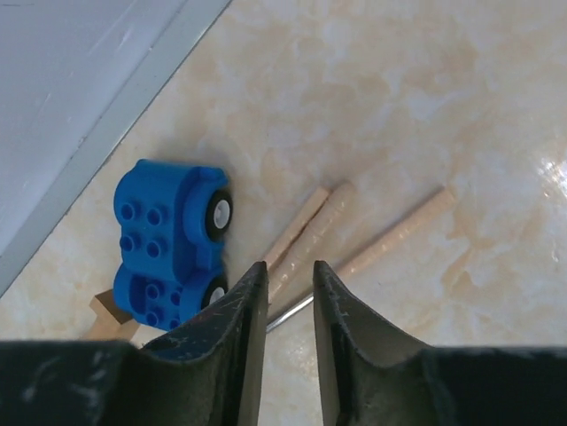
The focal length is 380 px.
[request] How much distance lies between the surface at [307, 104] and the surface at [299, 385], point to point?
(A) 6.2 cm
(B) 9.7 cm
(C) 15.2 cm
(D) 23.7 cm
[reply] (C)
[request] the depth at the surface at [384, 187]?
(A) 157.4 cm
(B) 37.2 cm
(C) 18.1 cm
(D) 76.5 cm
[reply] (C)
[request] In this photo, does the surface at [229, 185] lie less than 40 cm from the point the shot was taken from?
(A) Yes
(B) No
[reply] (A)
